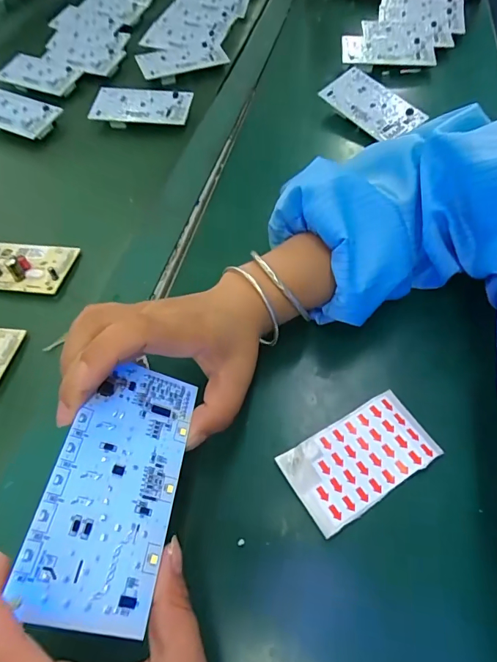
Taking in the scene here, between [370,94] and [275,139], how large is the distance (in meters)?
0.114

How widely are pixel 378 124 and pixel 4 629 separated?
0.489 metres

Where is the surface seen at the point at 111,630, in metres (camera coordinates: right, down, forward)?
(-0.053, 0.116, 0.160)

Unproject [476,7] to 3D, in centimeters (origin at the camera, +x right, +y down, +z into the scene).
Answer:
(35.4, -50.2, 64.0)

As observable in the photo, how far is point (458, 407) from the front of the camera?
0.289m

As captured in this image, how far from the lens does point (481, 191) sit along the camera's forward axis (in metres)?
0.250

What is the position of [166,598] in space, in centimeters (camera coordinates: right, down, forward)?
(-3.4, 11.2, 17.3)

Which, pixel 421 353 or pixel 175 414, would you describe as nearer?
pixel 175 414

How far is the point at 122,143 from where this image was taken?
463 millimetres

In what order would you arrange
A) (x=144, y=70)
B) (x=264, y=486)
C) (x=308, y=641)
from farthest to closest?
1. (x=144, y=70)
2. (x=264, y=486)
3. (x=308, y=641)

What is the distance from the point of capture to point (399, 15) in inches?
22.11

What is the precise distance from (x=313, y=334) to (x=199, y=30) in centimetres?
50.1

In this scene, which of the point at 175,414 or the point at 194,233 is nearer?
the point at 175,414

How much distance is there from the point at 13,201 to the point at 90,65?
0.220 m

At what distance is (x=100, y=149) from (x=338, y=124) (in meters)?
0.267

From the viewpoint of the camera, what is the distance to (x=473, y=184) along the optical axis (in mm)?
252

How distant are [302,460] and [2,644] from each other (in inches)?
6.90

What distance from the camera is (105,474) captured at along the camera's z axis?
188 mm

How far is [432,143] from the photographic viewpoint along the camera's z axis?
270 mm

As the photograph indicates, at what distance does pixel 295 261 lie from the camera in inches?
11.26

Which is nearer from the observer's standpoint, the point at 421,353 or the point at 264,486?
the point at 264,486

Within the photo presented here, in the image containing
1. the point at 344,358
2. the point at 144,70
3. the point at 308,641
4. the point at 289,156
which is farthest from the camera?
the point at 144,70

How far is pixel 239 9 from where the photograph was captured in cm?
62.9
